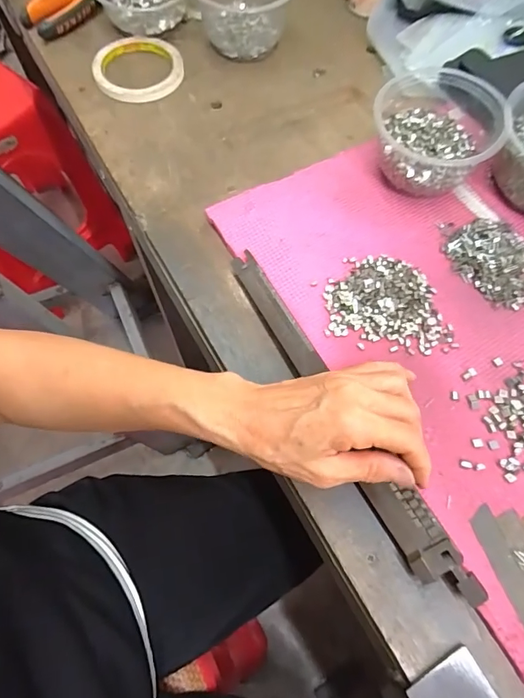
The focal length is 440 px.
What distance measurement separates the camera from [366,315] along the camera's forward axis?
1.215 feet

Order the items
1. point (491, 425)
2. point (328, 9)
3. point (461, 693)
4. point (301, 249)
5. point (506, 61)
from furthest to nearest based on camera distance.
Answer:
point (328, 9), point (506, 61), point (301, 249), point (491, 425), point (461, 693)

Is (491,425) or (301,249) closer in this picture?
(491,425)

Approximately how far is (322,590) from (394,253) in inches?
30.02

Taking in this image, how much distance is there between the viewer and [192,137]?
0.481m

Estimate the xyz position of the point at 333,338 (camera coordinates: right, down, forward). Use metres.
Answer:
(0.059, -0.008, 0.365)

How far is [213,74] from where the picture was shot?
51.6 centimetres

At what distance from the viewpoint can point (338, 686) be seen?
0.840m

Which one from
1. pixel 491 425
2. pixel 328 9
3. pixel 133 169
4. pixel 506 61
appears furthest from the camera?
pixel 328 9

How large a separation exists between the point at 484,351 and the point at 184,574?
36.3 centimetres

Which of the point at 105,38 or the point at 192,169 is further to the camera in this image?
the point at 105,38

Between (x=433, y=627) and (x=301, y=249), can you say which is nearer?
(x=433, y=627)

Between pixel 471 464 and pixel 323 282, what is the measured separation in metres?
0.190

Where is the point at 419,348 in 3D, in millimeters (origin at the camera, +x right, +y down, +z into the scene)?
(130, 0, 362)

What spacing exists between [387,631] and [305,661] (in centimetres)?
73.1

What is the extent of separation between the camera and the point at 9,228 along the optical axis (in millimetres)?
752

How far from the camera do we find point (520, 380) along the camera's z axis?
0.348 m

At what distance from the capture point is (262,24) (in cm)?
53.0

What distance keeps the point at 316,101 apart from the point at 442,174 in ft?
0.611

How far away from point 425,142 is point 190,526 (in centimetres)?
45.7

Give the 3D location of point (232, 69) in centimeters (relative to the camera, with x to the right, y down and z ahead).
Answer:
(-3.3, -32.0, 52.3)

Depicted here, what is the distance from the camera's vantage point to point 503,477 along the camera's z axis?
1.041 feet

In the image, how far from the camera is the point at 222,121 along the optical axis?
48.6 cm
